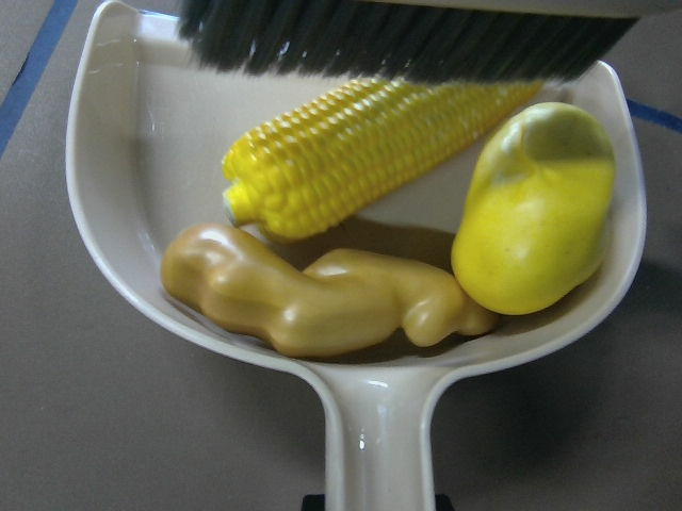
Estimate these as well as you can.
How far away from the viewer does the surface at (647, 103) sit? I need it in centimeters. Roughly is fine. 29 cm
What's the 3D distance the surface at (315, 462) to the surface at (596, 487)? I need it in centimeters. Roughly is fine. 13 cm
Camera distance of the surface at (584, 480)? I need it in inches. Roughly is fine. 9 in
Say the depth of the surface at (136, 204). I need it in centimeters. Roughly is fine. 21 cm
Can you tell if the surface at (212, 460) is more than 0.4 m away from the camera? no
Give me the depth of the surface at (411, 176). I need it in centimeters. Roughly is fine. 22 cm
